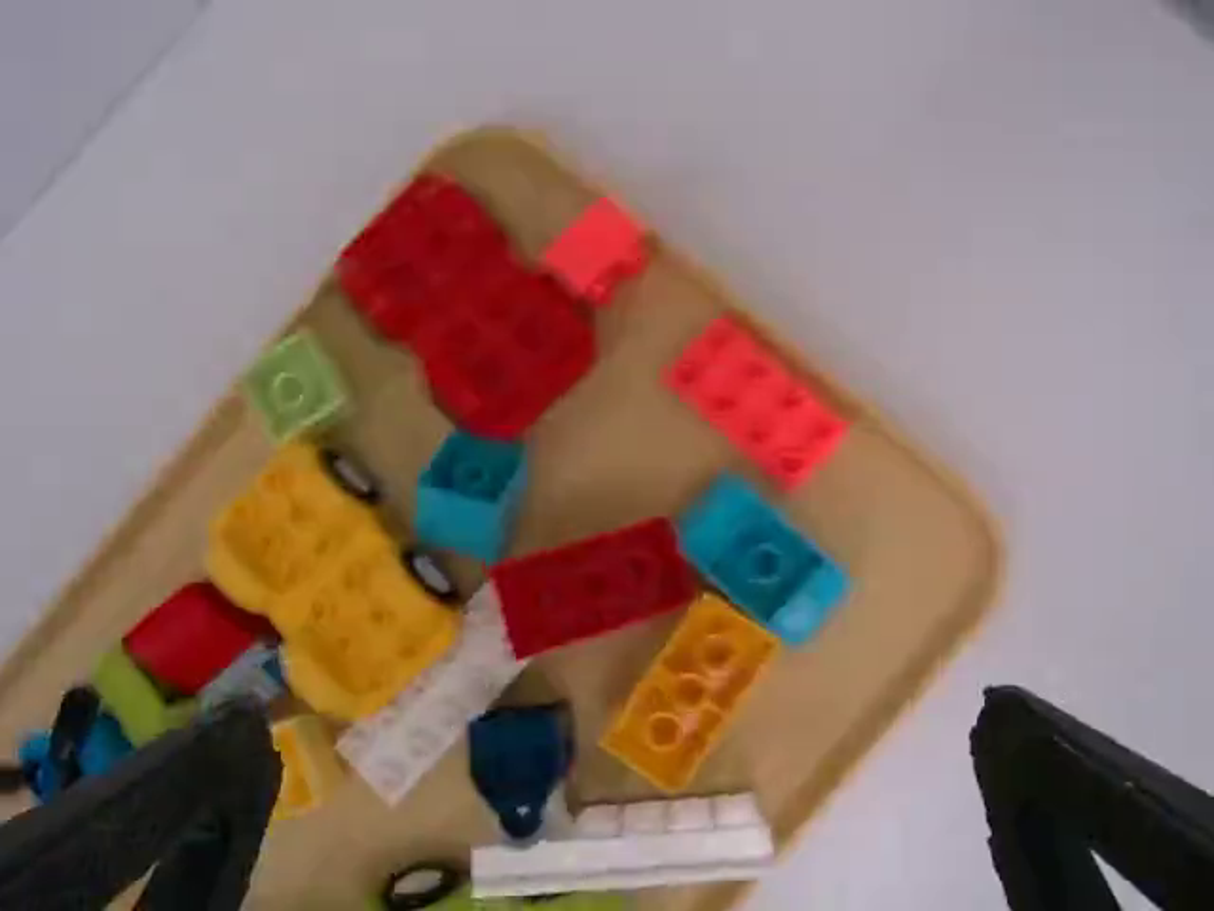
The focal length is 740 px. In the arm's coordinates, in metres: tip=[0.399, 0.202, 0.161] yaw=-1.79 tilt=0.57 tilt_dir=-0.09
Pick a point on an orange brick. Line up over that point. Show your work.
Orange brick: pixel (693, 689)
Spot straight below the gripper: (664, 616)
Error right in the image ≈ 0.010 m
Error up in the image ≈ -0.026 m
Image right, in the arm's axes = (cos(yaw), sin(yaw)) = (cos(-1.79), sin(-1.79)) = (-0.217, -0.976)
Image up, in the arm's axes = (-sin(yaw), cos(yaw)) = (0.976, -0.217)
Move = error right · image right + error up · image up = 0.010 · (-0.217, -0.976) + (-0.026) · (0.976, -0.217) = (-0.028, -0.004) m
Target = tip + move = (0.399, 0.202) + (-0.028, -0.004) = (0.371, 0.198) m
Length of the move = √((-0.028)² + (-0.004)²) = 0.028 m
Lined up before moving (within 0.02 m)? 0.028 ≥ 0.02, so no
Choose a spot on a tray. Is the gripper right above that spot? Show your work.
Tray: pixel (911, 515)
Spot straight below the gripper: (664, 616)
Error right in the image ≈ 0.092 m
Error up in the image ≈ 0.034 m
Image right, in the arm's axes = (cos(yaw), sin(yaw)) = (cos(-1.79), sin(-1.79)) = (-0.217, -0.976)
Image up, in the arm's axes = (-sin(yaw), cos(yaw)) = (0.976, -0.217)
Move = error right · image right + error up · image up = 0.092 · (-0.217, -0.976) + 0.034 · (0.976, -0.217) = (0.013, -0.097) m
Target = tip + move = (0.399, 0.202) + (0.013, -0.097) = (0.412, 0.105) m
Length of the move = √(0.013² + (-0.097)²) = 0.098 m
Lined up (within 0.02 m)? 0.098 ≥ 0.02, so no
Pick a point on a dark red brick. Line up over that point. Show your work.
Dark red brick: pixel (592, 591)
Spot straight below the gripper: (664, 616)
Error right in the image ≈ -0.023 m
Error up in the image ≈ 0.008 m
Image right, in the arm's axes = (cos(yaw), sin(yaw)) = (cos(-1.79), sin(-1.79)) = (-0.217, -0.976)
Image up, in the arm's axes = (-sin(yaw), cos(yaw)) = (0.976, -0.217)
Move = error right · image right + error up · image up = -0.023 · (-0.217, -0.976) + 0.008 · (0.976, -0.217) = (0.013, 0.021) m
Target = tip + move = (0.399, 0.202) + (0.013, 0.021) = (0.412, 0.223) m
Length of the move = √(0.013² + 0.021²) = 0.025 m
Lined up before moving (within 0.02 m)? 0.025 ≥ 0.02, so no
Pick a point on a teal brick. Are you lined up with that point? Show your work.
Teal brick: pixel (763, 555)
Spot straight below the gripper: (664, 616)
Error right in the image ≈ 0.035 m
Error up in the image ≈ 0.020 m
Image right, in the arm's axes = (cos(yaw), sin(yaw)) = (cos(-1.79), sin(-1.79)) = (-0.217, -0.976)
Image up, in the arm's axes = (-sin(yaw), cos(yaw)) = (0.976, -0.217)
Move = error right · image right + error up · image up = 0.035 · (-0.217, -0.976) + 0.020 · (0.976, -0.217) = (0.012, -0.039) m
Target = tip + move = (0.399, 0.202) + (0.012, -0.039) = (0.411, 0.163) m
Length of the move = √(0.012² + (-0.039)²) = 0.041 m
Lined up (within 0.02 m)? 0.041 ≥ 0.02, so no
